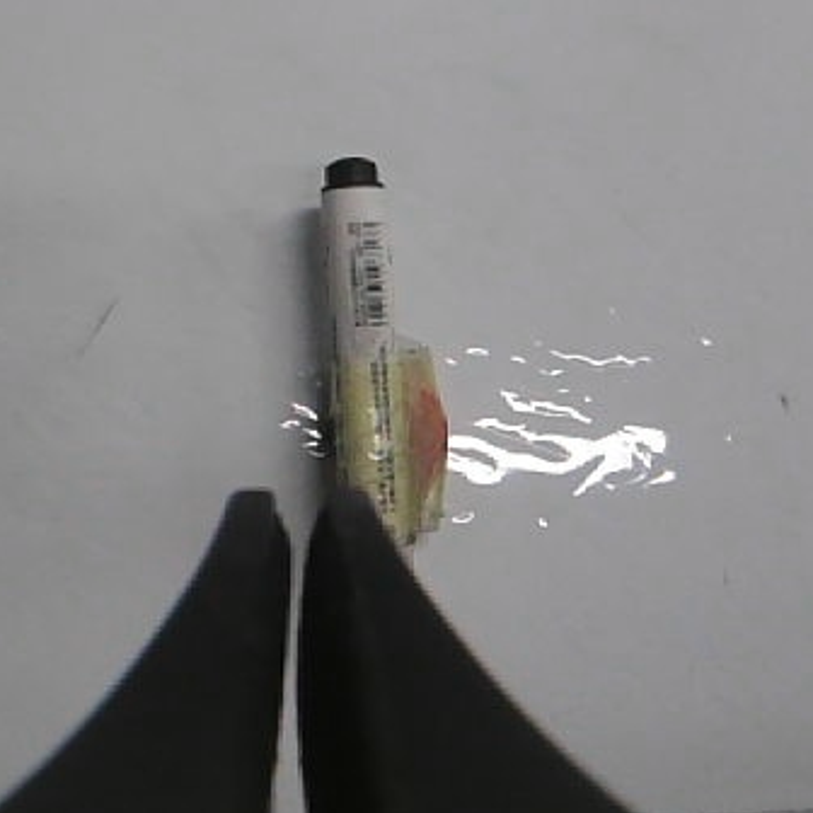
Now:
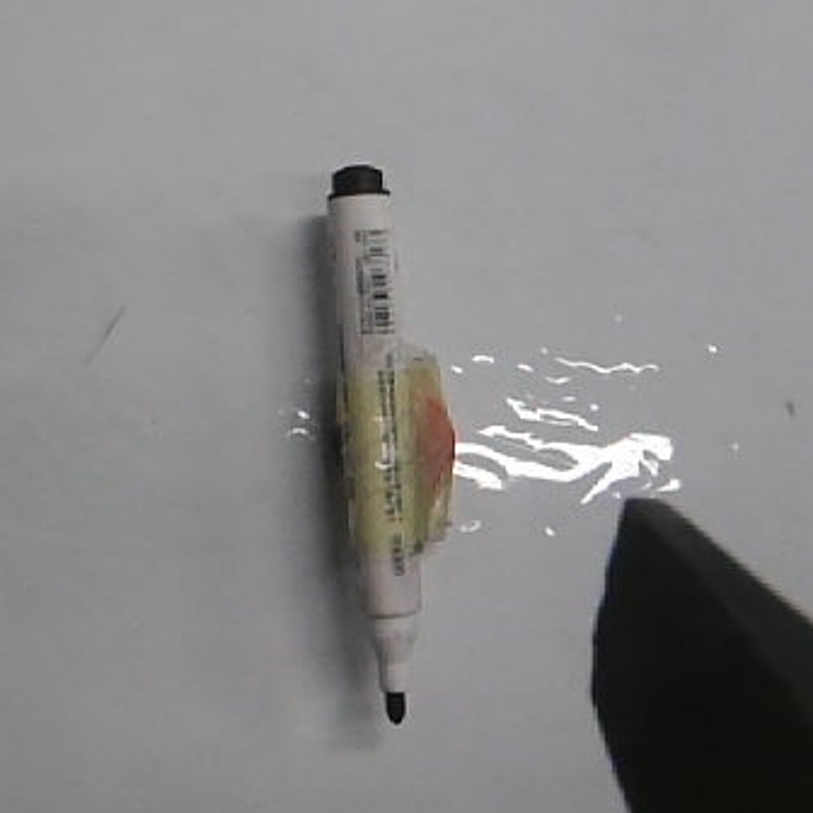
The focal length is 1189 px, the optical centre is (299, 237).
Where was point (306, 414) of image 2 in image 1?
[299, 406]
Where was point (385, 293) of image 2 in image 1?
[379, 286]
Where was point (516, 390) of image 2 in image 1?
[510, 383]
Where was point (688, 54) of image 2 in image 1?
[682, 48]
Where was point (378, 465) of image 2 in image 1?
[371, 456]
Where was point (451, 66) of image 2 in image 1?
[445, 59]
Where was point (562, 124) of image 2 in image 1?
[556, 118]
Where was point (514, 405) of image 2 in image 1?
[507, 397]
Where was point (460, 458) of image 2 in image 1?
[453, 451]
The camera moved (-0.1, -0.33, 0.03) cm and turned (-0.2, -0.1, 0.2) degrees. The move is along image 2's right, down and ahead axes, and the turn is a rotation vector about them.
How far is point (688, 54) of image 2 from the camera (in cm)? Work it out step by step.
In image 1: (682, 48)
Lens distortion: small
With the camera's turn undone = (682, 48) rotated by (0.2, 0.1, -0.2) degrees = (684, 42)
Shift in y = 42 - 54 = -12 px
Pixels from centre = 42 - 237 = -195 px
Depth = (focal length × move down - pixels from centre × move ahead) / shift = (1189 × (-0.33) - (-195) × 0.03) / (-12) = (-392.37 - (-5.85)) / (-12) = -386.52 / (-12) = 32.2 cm
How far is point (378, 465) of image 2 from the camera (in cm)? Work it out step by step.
In image 1: (371, 456)
Lens distortion: small
With the camera's turn undone = (371, 456) rotated by (0.2, 0.1, -0.2) degrees = (374, 451)
Shift in y = 451 - 465 = -14 px
Pixels from centre = 451 - 237 = 214 px
Depth = (focal length × move down - pixels from centre × move ahead) / shift = (1189 × (-0.33) - 214 × 0.03) / (-14) = (-392.37 - 6.42) / (-14) = -398.79 / (-14) = 28.5 cm
